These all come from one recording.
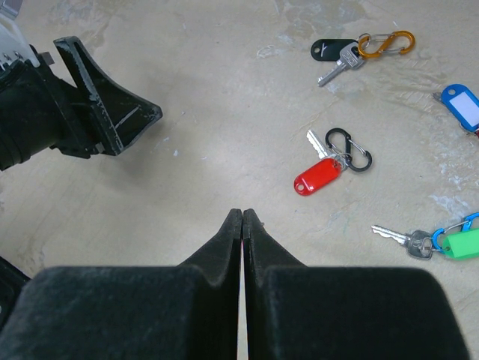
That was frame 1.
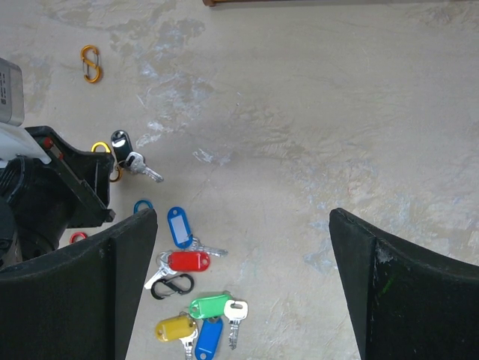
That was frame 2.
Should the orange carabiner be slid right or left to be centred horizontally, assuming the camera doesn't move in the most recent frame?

right

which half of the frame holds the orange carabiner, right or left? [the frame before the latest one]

right

